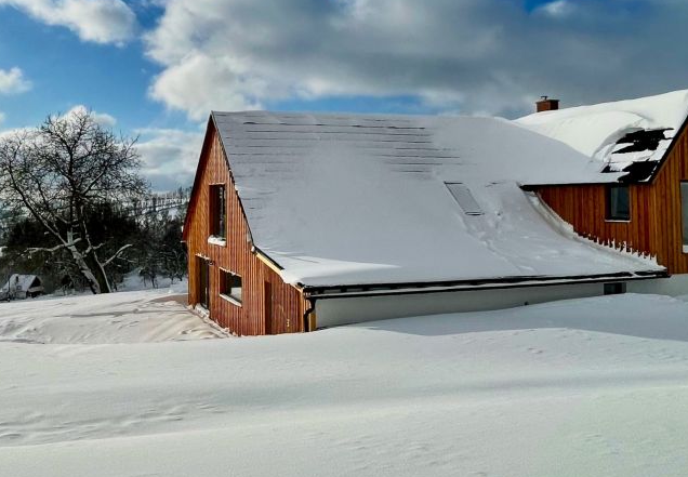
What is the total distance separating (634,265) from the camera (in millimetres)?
17151

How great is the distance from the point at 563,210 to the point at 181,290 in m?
14.0

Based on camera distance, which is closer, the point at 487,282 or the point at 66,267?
the point at 487,282

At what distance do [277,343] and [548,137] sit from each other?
45.0 ft

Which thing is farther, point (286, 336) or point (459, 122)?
point (459, 122)

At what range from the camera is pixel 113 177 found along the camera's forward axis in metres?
28.8

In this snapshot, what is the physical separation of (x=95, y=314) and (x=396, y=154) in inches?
392

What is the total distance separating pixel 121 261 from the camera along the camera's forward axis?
107 ft

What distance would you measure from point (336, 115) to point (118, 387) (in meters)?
13.5

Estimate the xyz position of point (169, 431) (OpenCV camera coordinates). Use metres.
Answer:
(-1.69, 1.84, 6.02)

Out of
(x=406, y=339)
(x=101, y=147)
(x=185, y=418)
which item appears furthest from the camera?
(x=101, y=147)

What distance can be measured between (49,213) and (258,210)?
17282 mm

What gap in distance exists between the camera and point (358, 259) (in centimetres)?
1426

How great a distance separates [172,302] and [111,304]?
7.54 ft

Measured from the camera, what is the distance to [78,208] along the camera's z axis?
28367 mm

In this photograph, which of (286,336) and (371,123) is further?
(371,123)

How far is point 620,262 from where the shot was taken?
56.3ft

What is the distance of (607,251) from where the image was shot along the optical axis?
18022 millimetres

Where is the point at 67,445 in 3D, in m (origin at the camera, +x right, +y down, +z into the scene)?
(-2.35, 1.76, 5.20)

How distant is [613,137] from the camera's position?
19.3 meters

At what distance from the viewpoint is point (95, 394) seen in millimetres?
7227

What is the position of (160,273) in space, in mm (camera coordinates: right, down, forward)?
(-14797, 2863, 49100)

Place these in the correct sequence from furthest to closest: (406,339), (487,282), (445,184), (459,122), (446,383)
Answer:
1. (459,122)
2. (445,184)
3. (487,282)
4. (406,339)
5. (446,383)
